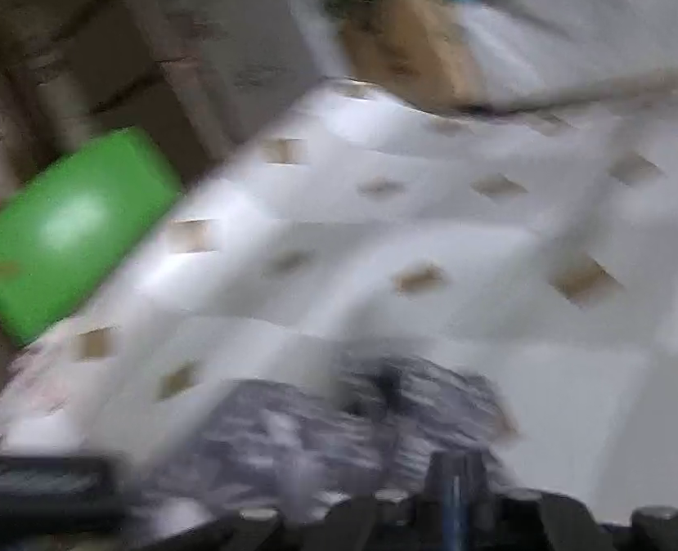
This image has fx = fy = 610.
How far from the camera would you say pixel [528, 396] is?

14.2 inches

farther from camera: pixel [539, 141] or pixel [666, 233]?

Pixel [539, 141]

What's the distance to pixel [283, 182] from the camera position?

33.3 inches

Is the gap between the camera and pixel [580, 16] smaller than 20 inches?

No

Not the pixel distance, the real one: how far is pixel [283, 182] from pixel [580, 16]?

39.7 inches

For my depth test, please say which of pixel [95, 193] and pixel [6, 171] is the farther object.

Pixel [6, 171]

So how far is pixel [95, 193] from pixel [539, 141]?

23.3 inches

